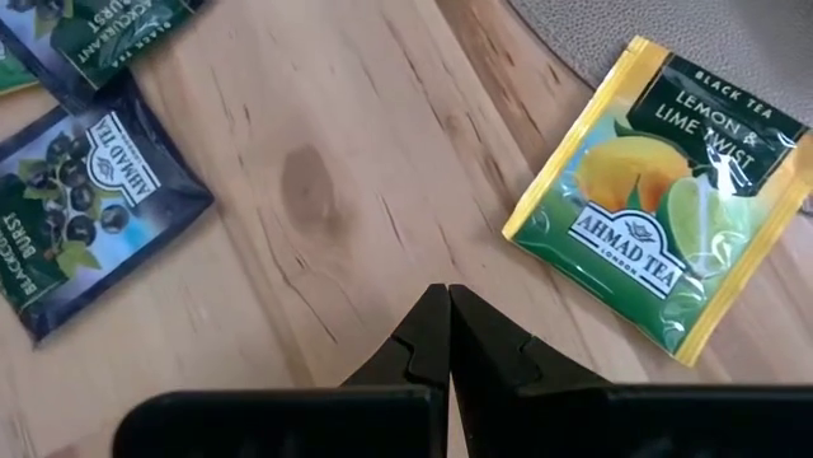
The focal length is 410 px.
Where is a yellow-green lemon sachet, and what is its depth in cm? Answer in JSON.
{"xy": [658, 204], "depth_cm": 11.7}
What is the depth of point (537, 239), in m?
0.119
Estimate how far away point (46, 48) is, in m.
0.136
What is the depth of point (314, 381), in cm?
12.1
